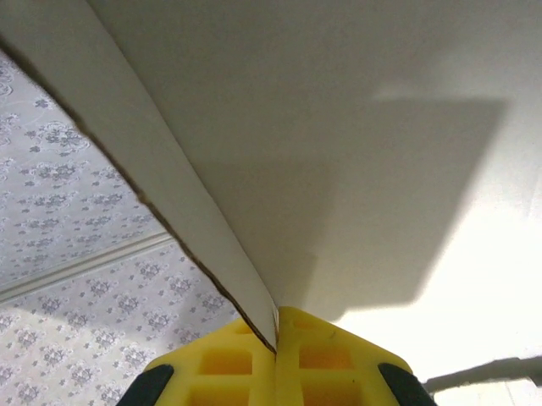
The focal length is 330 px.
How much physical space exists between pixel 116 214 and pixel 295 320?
25.17 inches

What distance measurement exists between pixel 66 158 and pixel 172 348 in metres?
0.438

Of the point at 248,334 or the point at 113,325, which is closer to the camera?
the point at 248,334

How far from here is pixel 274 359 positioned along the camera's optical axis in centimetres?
6.6

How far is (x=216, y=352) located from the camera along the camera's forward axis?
0.071m

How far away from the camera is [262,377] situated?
0.060 meters

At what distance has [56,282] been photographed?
78.0 centimetres

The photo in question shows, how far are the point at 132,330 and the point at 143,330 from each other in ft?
0.085

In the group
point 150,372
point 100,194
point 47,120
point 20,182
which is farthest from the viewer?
point 100,194

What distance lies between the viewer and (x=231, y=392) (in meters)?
0.059

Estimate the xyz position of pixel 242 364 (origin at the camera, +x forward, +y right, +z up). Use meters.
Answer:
(0.072, -0.006, -0.035)

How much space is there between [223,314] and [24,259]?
1.427ft

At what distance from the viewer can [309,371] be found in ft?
0.201

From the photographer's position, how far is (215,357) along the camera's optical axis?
71mm

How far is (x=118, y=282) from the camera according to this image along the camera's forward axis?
0.758 meters

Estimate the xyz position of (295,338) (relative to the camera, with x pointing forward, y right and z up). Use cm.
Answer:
(7.4, 0.5, -3.0)

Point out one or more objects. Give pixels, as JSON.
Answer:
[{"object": "paper box", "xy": [356, 127]}]

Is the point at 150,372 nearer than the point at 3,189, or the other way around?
the point at 150,372
